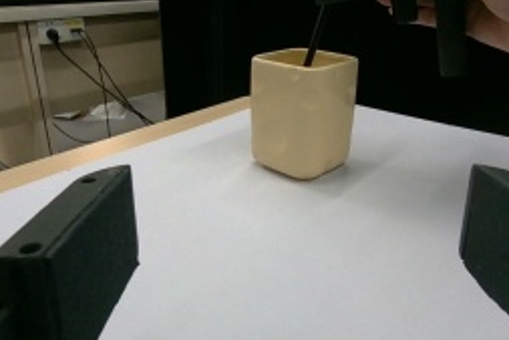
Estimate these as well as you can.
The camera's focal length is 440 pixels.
Prompt: Give your best guess for how wide the cream square cup is. Report lengths in inches. Just the number.
Response: 3.8

